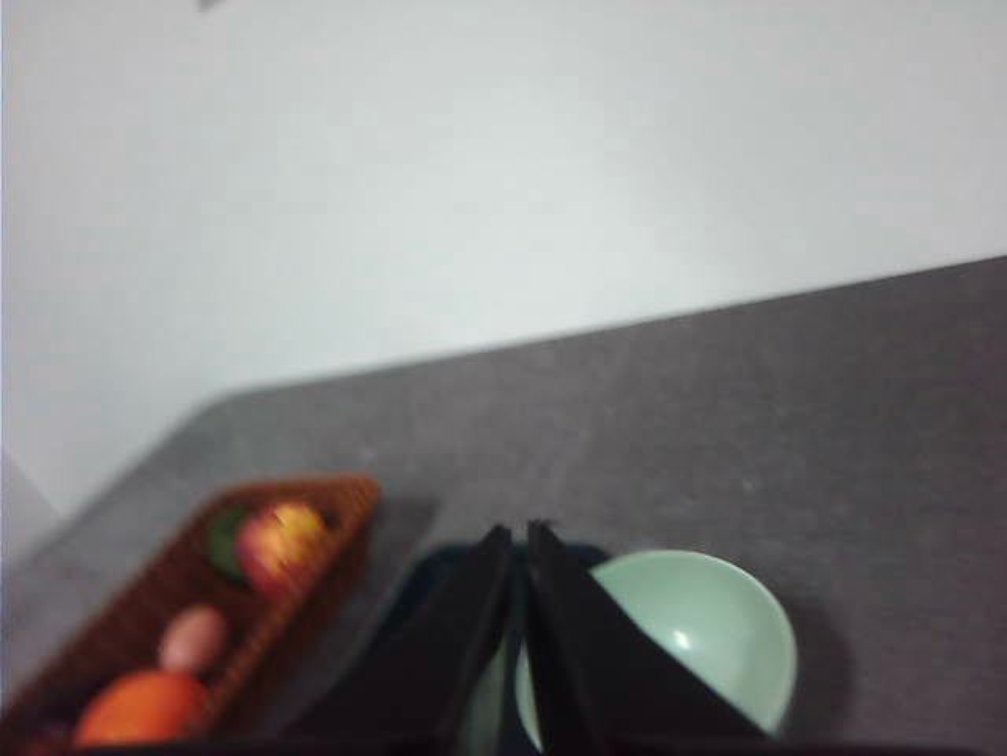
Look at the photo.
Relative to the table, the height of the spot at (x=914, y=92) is 16.1 centimetres.
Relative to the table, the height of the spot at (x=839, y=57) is 20.5 centimetres.
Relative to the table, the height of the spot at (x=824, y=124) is 15.5 centimetres.
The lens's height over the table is 34.8 centimetres.
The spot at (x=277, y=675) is 2.0 centimetres above the table.
